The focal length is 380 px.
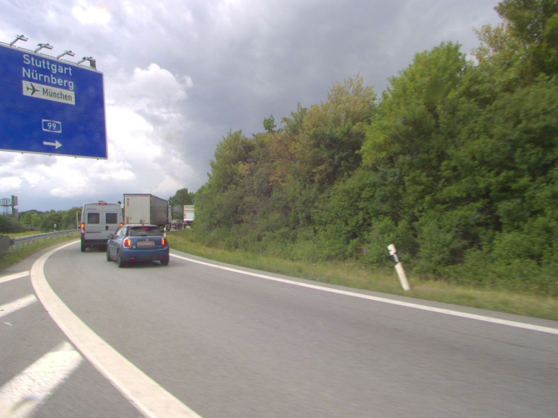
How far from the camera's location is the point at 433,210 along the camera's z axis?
12.2 meters

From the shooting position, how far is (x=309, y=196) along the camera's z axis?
1745cm

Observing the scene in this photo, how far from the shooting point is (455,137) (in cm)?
1154

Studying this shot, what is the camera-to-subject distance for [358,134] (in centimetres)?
1864

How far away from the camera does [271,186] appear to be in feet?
82.9

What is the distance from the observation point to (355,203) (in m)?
15.0

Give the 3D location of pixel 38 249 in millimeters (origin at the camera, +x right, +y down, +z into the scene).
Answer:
(-12948, 2084, 19978)

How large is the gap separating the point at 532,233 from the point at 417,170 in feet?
11.8

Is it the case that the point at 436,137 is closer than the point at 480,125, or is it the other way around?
the point at 480,125

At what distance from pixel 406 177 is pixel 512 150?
3255 mm

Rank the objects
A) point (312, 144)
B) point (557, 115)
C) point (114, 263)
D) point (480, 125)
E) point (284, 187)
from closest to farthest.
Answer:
point (557, 115), point (480, 125), point (114, 263), point (312, 144), point (284, 187)

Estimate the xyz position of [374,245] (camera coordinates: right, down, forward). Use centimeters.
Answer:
(316, 117, 1262)

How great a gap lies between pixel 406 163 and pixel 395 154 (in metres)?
0.88

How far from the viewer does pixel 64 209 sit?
5772 centimetres

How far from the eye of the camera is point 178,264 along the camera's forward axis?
1367 centimetres

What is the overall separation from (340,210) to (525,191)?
22.0 feet

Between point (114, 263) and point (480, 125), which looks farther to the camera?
point (114, 263)

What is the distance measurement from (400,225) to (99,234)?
1458 cm

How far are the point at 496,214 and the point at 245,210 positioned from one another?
671 inches

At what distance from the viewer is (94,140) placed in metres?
24.5

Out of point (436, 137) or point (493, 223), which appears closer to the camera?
point (493, 223)

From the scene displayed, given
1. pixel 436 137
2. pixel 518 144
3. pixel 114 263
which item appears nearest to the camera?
pixel 518 144

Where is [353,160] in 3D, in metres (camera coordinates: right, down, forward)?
(3.34, -2.11, 17.24)
